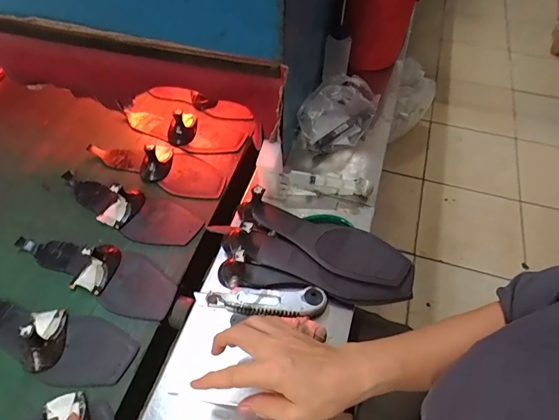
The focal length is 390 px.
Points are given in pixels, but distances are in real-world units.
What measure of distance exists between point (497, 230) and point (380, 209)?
0.486m

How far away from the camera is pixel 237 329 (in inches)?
15.53

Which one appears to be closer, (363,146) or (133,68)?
(133,68)

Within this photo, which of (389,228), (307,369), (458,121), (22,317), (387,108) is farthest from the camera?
(458,121)

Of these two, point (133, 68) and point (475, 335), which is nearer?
point (475, 335)

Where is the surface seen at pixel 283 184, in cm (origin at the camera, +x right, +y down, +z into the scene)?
(0.6, -4.0, 61.9)

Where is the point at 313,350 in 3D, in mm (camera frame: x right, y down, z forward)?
(32, 134, 368)

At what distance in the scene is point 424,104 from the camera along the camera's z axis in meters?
1.815

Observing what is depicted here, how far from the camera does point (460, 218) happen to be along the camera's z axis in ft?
5.404

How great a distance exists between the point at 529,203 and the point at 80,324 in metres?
1.827

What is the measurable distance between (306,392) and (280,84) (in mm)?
365

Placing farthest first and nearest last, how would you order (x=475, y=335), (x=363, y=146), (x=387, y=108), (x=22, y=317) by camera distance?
(x=387, y=108)
(x=363, y=146)
(x=22, y=317)
(x=475, y=335)

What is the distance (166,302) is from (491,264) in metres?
1.381

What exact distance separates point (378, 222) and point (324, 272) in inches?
46.00

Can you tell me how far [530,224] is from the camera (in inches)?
64.73

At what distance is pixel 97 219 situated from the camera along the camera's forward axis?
58.3cm

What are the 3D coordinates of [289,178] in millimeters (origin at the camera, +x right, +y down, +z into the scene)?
(16, -49, 604)

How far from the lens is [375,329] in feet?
1.761

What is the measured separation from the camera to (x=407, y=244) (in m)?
1.633

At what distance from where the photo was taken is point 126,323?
19.56 inches

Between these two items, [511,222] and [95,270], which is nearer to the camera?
[95,270]

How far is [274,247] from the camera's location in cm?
52.7

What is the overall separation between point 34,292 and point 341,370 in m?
0.421
